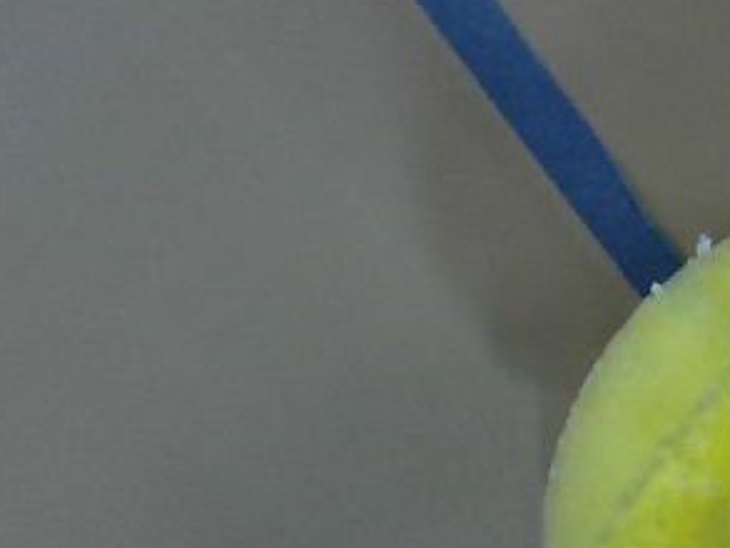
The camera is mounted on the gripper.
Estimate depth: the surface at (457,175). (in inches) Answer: roughly 7.0 inches
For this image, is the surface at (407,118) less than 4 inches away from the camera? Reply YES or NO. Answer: NO
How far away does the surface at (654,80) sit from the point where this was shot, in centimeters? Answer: roughly 16.8 centimeters
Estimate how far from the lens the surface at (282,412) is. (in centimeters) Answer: roughly 19.3 centimeters
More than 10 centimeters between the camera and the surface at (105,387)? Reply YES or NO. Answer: YES
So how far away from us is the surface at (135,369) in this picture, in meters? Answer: roughly 0.196 meters
